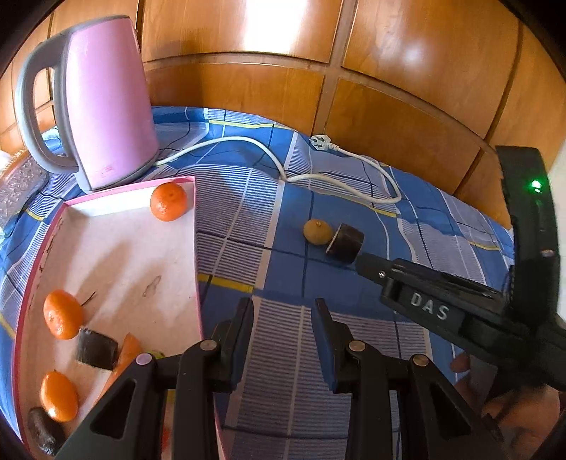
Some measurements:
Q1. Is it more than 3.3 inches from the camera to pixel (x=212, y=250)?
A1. yes

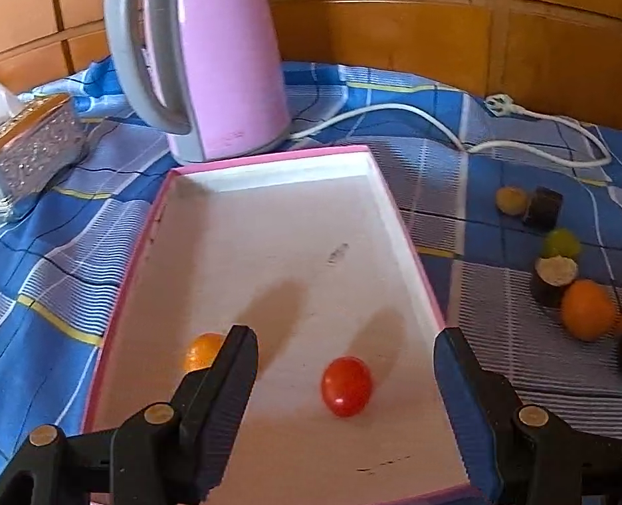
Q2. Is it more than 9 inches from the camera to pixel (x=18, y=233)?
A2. yes

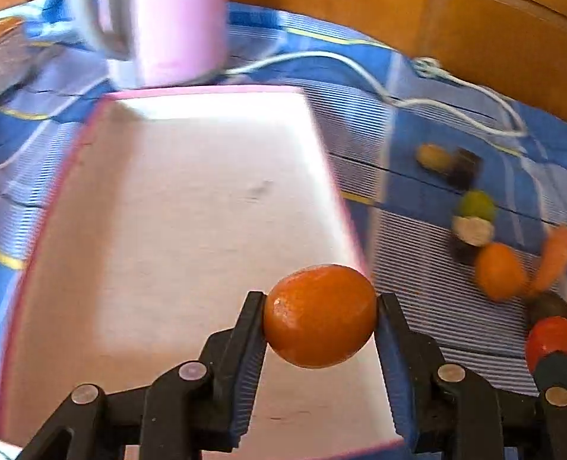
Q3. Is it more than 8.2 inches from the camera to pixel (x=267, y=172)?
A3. yes

